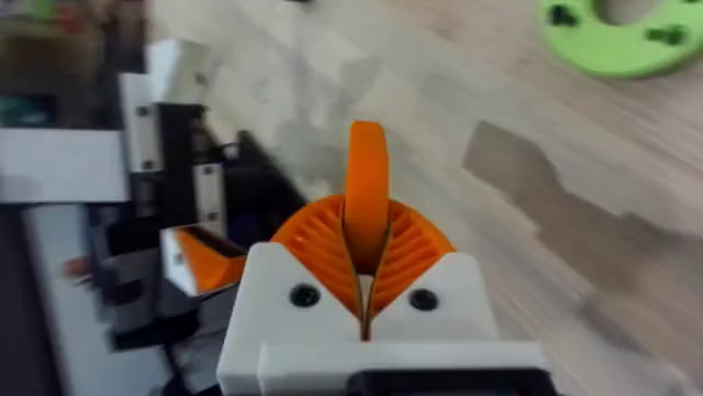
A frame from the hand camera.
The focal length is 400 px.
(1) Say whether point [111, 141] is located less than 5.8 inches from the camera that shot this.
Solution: no
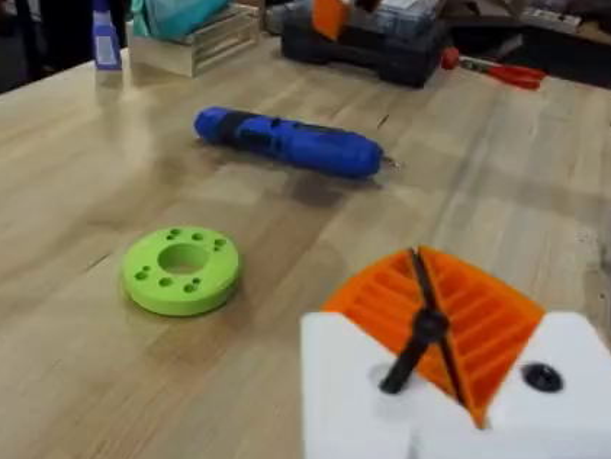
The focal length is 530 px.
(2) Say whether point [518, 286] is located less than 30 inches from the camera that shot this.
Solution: yes
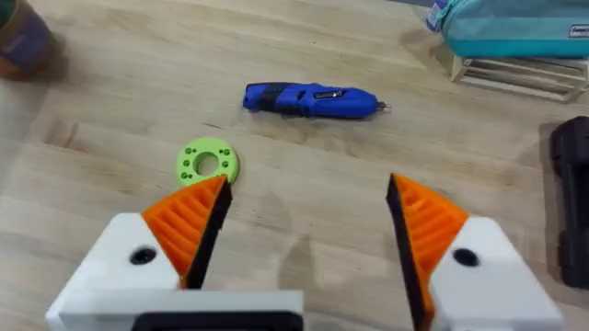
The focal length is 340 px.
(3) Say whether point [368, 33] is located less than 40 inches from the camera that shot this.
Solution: yes
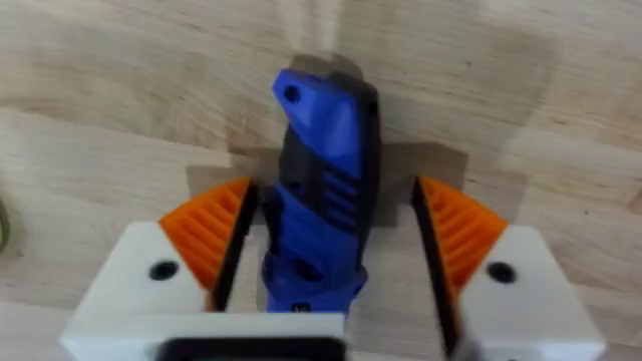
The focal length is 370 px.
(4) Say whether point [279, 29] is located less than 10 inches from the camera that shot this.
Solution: yes
